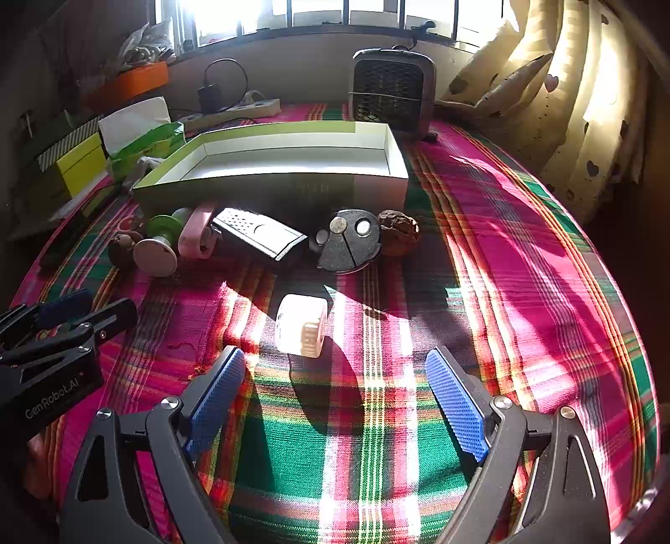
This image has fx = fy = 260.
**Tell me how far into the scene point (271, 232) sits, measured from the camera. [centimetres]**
Approximately 14.7 cm.

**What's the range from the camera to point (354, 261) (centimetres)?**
Approximately 14.4 cm.

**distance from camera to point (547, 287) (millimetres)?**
Approximately 144 mm.

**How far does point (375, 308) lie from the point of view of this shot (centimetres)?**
Approximately 13.8 cm.

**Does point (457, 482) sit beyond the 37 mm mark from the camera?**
Yes.

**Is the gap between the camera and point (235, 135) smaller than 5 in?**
No.

